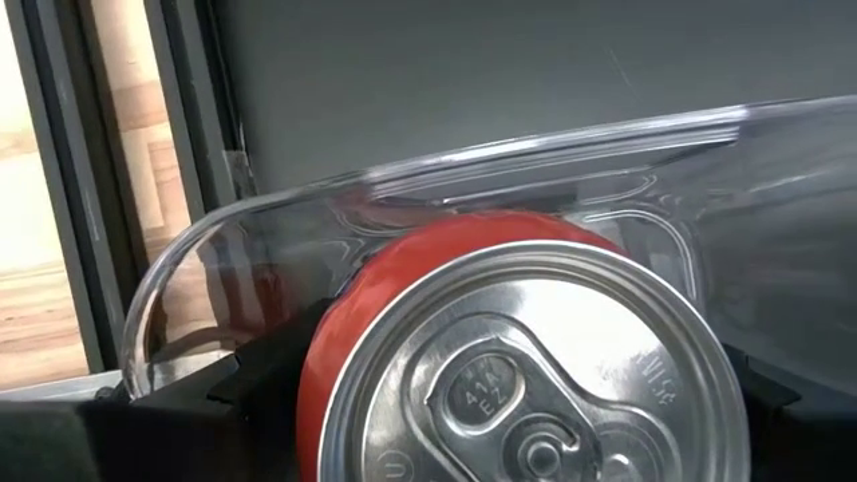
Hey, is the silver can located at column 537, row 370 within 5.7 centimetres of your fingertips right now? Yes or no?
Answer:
Yes.
